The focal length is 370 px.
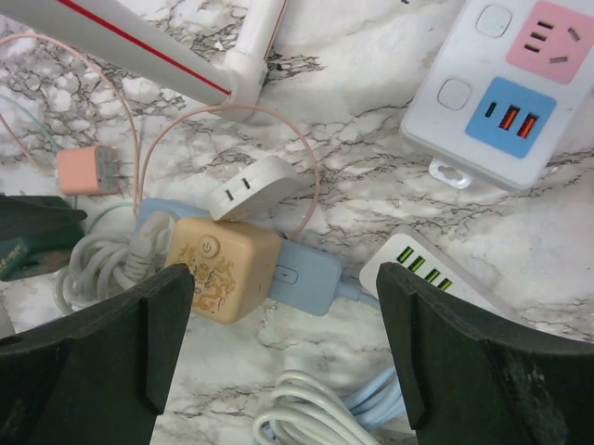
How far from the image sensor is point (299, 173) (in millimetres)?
291

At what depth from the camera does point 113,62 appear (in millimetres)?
164

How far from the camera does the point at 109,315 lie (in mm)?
90

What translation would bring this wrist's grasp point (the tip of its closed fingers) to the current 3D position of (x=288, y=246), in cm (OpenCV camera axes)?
(-0.2, -0.4, 11.9)

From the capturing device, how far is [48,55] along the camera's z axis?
348 mm

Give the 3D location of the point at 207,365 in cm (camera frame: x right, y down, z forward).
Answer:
(-8.3, 12.8, 32.9)

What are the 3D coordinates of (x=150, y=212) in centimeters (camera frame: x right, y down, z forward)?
(-11.4, -0.9, 27.8)

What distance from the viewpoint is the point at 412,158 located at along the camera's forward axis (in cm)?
26.7

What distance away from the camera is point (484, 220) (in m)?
0.258

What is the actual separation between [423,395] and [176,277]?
0.288 feet

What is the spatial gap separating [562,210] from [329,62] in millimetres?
196

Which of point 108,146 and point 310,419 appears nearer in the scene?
point 310,419

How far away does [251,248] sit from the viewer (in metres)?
0.212

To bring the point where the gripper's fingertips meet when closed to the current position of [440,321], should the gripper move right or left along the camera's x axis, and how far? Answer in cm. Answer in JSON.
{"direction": "right", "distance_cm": 3.9}

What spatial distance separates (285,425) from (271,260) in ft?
0.382

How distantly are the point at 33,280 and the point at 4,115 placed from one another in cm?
17.3

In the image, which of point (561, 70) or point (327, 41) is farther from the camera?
point (327, 41)

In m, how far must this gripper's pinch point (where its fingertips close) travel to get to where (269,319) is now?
0.172

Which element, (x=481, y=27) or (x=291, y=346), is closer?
(x=481, y=27)

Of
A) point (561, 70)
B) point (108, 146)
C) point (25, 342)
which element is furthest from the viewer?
point (108, 146)

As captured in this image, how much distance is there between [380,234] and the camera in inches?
10.94

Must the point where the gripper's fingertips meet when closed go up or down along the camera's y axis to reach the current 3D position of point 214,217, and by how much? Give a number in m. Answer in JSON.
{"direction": "up", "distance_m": 0.024}

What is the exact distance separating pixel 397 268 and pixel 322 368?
196mm

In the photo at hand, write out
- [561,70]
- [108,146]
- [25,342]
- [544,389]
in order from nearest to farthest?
[544,389]
[25,342]
[561,70]
[108,146]

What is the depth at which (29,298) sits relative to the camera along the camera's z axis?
38.1 cm

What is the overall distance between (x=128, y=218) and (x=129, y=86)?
120mm

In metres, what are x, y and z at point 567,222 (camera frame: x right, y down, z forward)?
(0.181, -0.001, 0.244)
